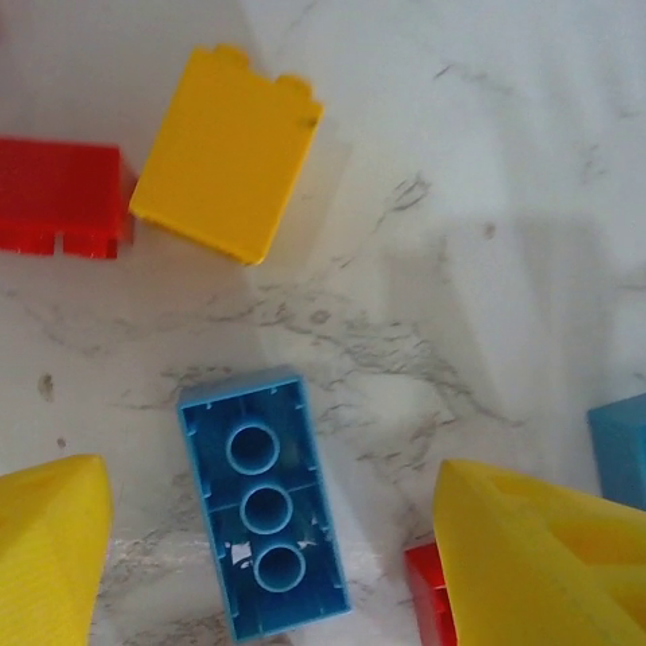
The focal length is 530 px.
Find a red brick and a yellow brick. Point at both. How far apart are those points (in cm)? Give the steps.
Red brick: at (3, 191), depth ≈ 11.0 cm
Yellow brick: at (226, 152), depth ≈ 11.5 cm
Offset in the image plane ≈ 4.8 cm
Depth offset = 11.5 − 11.0 = 0.5 cm
Straight-line distance = √(offset in the image plane² + depth offset²) = √(4.8² + 0.5²) = 4.8 cm
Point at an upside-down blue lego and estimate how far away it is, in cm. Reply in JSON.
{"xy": [264, 505], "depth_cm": 13.6}
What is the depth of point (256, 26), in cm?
14.5
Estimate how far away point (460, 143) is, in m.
0.154
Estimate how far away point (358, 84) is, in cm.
14.9
